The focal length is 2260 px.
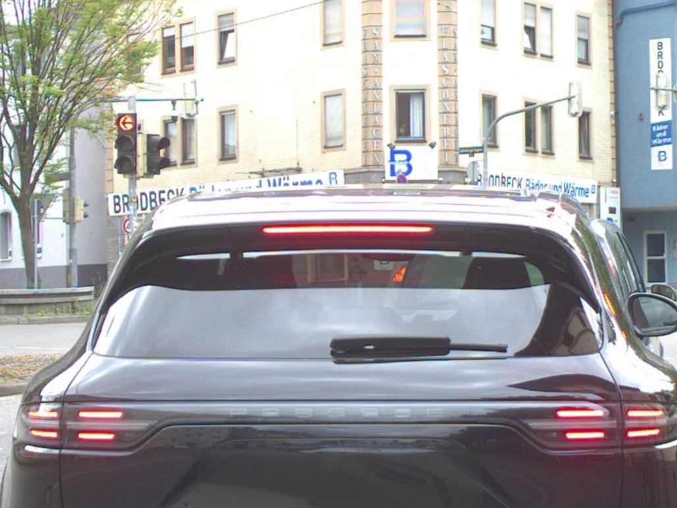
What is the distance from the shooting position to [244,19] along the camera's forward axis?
75564 millimetres

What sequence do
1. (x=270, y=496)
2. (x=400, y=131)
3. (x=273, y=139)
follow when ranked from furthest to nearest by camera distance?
(x=273, y=139), (x=400, y=131), (x=270, y=496)

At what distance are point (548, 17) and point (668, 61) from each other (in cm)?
658

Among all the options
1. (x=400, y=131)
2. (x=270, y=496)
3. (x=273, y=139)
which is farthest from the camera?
(x=273, y=139)

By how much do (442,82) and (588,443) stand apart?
63761 millimetres

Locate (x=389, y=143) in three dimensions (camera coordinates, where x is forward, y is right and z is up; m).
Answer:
(68.91, 1.57, 3.36)

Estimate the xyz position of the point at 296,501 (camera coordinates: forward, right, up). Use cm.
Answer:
(553, -10, -60)

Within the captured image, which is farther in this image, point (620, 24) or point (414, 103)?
point (620, 24)

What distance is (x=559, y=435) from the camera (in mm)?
5568

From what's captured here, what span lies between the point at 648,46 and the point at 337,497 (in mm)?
74011

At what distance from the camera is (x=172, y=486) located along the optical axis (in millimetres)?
5655

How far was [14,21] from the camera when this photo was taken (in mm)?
51746

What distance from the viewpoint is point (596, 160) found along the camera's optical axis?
249ft

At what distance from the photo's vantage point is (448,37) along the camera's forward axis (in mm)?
69107

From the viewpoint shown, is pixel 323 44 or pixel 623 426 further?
pixel 323 44

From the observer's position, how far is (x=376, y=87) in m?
69.5

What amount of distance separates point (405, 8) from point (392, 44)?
3.81ft

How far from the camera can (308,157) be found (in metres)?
72.4

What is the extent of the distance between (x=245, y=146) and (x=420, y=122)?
19.6 feet

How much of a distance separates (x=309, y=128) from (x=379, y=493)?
67003 mm

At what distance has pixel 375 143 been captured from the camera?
69469 mm

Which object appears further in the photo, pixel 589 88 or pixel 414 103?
pixel 589 88

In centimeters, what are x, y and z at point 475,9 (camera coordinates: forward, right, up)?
(6943, 423, 747)
